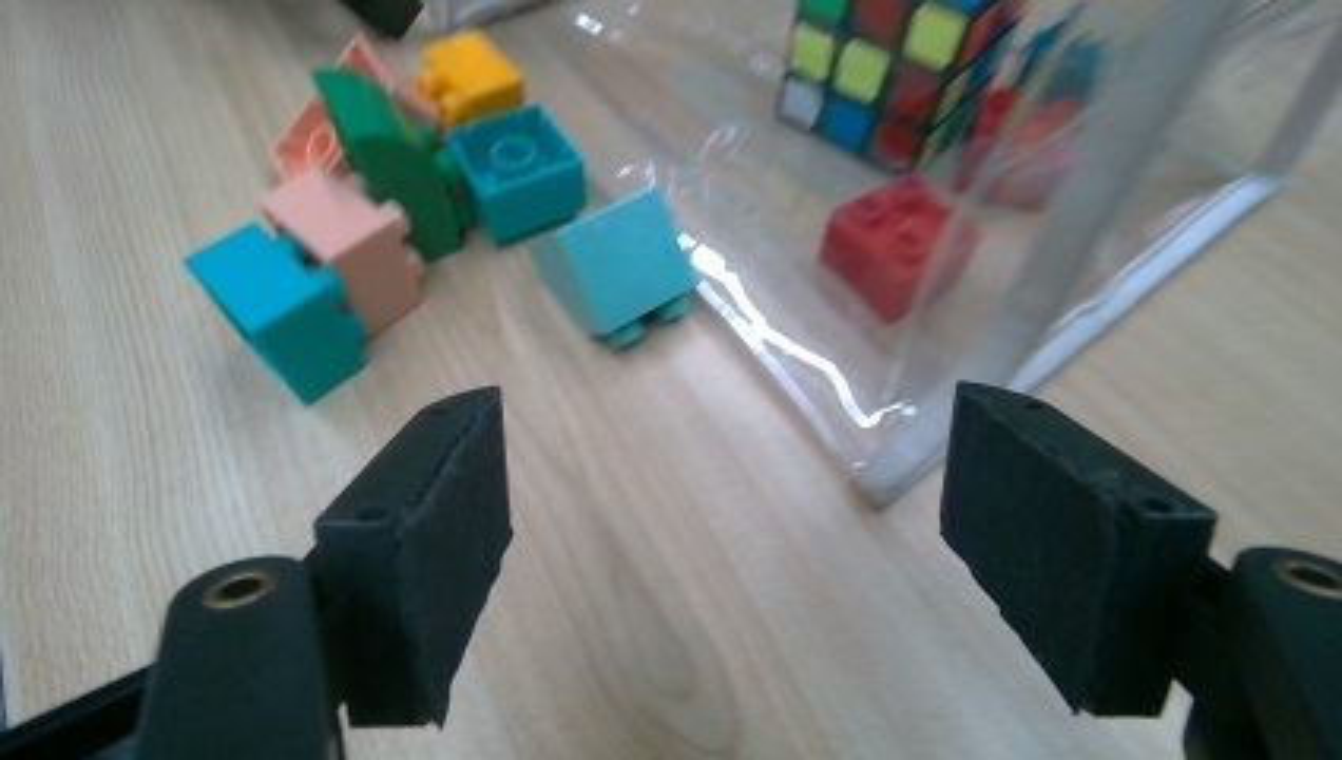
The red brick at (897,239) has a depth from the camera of 18.9 centimeters.
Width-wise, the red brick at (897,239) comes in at 3.5 centimeters.
